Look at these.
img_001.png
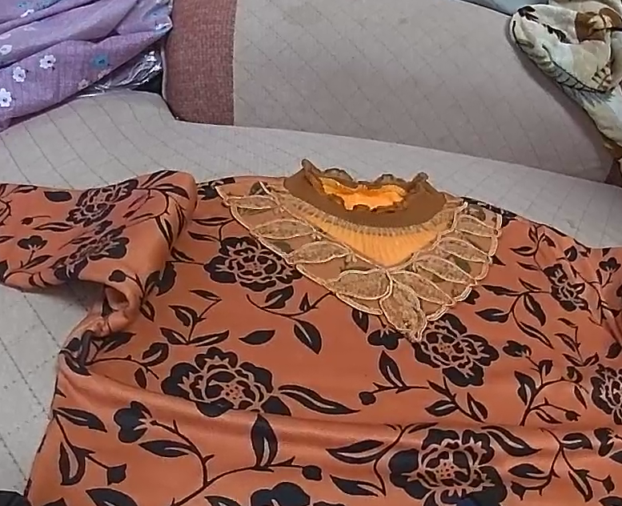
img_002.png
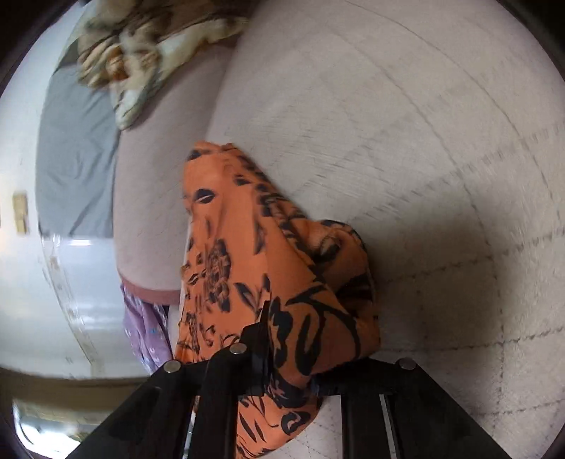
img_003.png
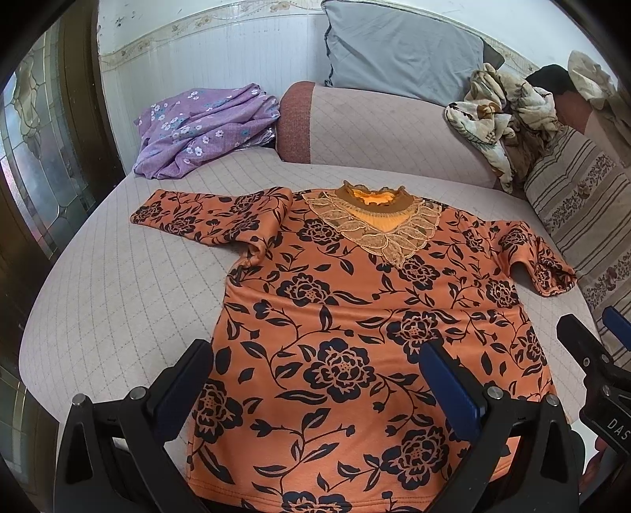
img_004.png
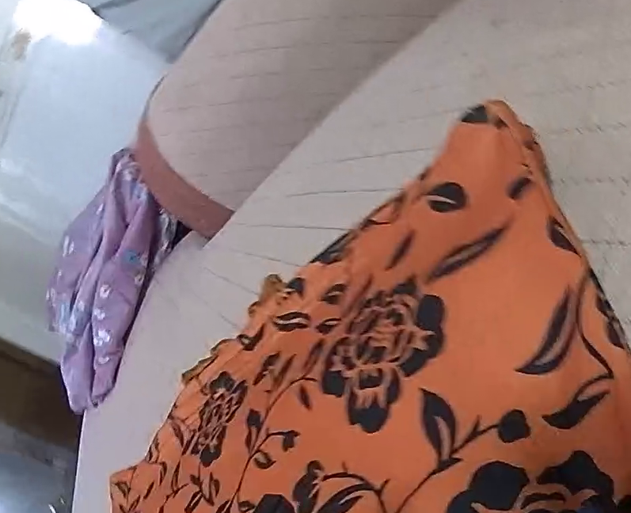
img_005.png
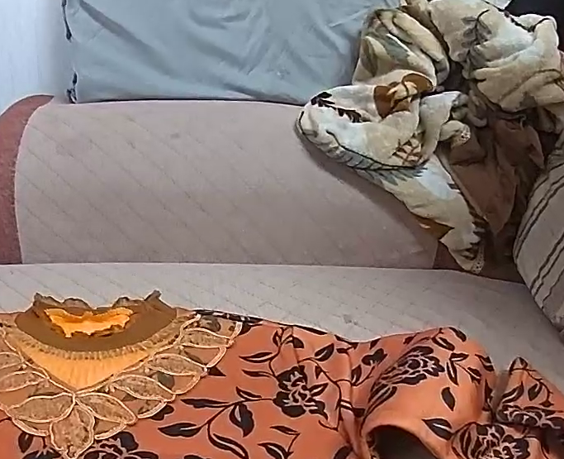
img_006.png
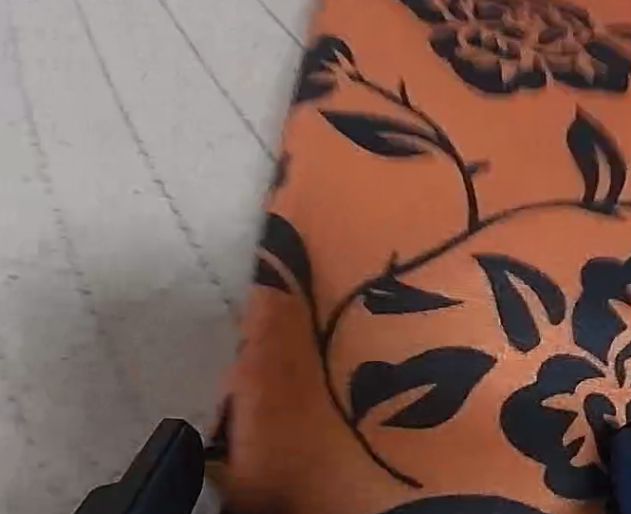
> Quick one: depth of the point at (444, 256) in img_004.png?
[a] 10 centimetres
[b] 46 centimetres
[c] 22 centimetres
[c]
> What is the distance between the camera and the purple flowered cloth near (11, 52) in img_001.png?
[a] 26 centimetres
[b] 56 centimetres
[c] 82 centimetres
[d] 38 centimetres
[b]
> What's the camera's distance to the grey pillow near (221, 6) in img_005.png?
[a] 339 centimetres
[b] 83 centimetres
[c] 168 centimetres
[b]
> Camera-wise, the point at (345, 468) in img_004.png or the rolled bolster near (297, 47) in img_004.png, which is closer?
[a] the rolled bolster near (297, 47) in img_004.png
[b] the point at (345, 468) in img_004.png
[b]
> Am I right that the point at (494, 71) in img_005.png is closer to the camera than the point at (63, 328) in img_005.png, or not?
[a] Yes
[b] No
[b]
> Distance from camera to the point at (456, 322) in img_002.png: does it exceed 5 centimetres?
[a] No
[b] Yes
[b]
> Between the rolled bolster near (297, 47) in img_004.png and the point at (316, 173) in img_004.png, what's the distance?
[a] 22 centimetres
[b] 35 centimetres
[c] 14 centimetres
[a]
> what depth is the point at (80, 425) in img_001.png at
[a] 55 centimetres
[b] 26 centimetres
[b]
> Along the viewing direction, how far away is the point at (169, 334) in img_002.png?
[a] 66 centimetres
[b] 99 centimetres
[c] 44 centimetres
[a]
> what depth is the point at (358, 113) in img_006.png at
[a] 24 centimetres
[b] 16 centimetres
[b]
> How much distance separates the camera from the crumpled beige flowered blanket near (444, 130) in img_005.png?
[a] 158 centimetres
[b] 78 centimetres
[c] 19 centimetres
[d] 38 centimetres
[b]
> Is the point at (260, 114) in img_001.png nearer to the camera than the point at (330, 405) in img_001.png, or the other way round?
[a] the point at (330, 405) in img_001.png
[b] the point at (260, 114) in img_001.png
[a]
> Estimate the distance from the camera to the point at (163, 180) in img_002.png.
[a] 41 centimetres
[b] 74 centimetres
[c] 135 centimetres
[a]
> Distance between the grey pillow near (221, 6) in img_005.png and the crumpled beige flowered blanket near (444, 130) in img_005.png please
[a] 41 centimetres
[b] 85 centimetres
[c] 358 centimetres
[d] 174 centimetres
[a]
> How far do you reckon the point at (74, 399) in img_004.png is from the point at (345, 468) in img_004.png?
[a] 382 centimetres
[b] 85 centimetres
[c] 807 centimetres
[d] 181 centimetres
[b]
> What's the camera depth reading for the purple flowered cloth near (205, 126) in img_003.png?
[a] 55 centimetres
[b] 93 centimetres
[a]
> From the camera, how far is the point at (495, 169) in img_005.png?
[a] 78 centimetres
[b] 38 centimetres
[a]
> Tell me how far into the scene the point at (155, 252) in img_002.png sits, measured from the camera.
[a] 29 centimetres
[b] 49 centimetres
[b]
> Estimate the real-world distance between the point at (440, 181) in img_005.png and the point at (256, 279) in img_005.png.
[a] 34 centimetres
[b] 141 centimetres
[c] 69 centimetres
[a]
